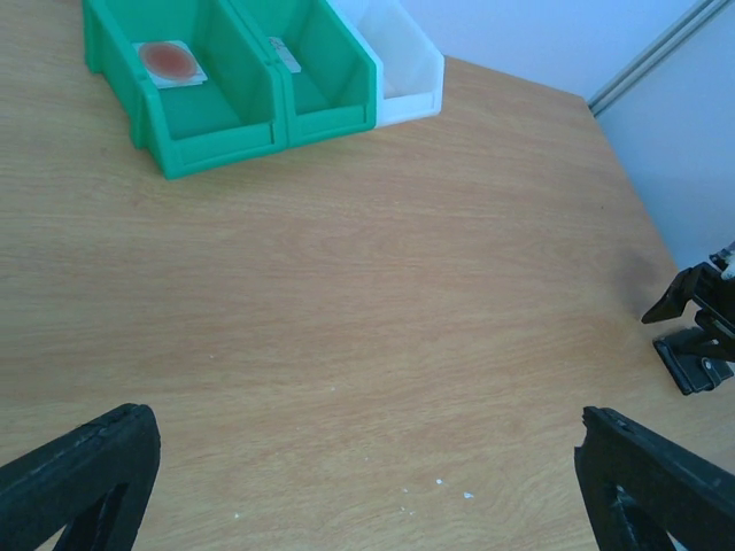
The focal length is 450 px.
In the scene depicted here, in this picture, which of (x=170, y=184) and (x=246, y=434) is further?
(x=170, y=184)

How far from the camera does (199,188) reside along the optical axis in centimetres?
40.1

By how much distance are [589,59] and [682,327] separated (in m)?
0.49

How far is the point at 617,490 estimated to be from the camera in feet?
0.26

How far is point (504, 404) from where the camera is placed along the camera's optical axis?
0.44 m

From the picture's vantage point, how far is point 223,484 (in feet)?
0.99

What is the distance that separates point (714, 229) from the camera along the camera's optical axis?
71.5 centimetres

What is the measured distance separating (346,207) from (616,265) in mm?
426

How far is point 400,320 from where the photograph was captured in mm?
431

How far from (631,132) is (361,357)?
0.76 m

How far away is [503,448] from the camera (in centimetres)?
41.6

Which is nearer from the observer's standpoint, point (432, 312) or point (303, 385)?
point (303, 385)

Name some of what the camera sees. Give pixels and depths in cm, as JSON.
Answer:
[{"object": "red blotch", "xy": [170, 63], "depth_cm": 44.4}]

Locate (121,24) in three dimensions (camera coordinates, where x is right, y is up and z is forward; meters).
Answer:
(-0.227, 0.231, 0.416)

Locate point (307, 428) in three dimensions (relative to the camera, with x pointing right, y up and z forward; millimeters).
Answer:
(-44, -120, 345)

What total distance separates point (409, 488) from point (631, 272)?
49.4 cm

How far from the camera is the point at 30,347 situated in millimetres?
290

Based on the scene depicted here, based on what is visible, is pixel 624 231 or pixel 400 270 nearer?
pixel 400 270
